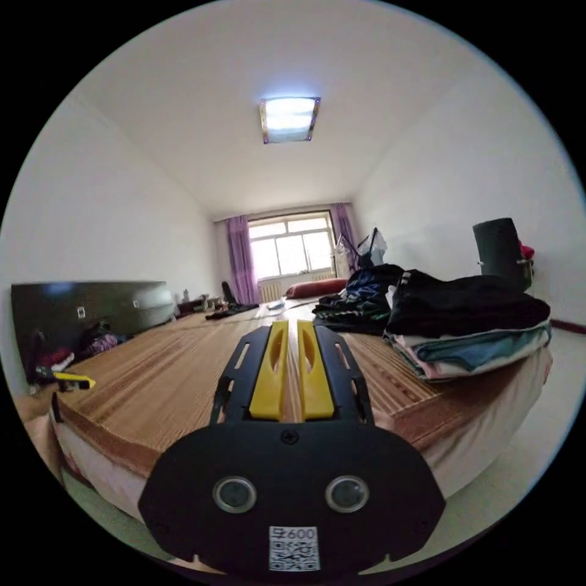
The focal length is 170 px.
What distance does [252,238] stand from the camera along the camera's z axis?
4.901 m

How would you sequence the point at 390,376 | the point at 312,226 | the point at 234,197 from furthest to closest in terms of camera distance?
the point at 312,226
the point at 234,197
the point at 390,376

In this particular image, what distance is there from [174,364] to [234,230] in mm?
4838

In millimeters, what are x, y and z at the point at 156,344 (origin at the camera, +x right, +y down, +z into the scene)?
(-784, 257, 812)

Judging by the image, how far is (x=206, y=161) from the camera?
213.0 centimetres

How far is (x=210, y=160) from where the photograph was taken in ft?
7.050

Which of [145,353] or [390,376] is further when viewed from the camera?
[145,353]

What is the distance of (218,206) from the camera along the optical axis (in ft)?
12.611

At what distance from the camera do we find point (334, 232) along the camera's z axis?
4.769m

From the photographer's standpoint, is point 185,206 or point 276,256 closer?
point 185,206

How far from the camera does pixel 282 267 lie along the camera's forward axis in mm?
5043

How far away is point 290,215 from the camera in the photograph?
188.28 inches

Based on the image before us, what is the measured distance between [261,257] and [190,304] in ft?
9.430

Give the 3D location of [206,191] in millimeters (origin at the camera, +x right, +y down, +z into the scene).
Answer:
(-1839, -2375, 3056)

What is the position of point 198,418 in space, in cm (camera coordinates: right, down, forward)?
(-17.0, 21.8, 24.9)

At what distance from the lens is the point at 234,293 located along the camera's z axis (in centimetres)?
474.2

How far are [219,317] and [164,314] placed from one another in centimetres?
124.2

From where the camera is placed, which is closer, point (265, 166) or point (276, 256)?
point (265, 166)

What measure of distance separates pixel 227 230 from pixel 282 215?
1.681 m

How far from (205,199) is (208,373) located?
4.270m

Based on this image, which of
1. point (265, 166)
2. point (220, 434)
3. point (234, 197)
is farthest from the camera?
point (234, 197)

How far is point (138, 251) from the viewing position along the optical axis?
5.417 ft

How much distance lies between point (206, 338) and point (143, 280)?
69.72 inches
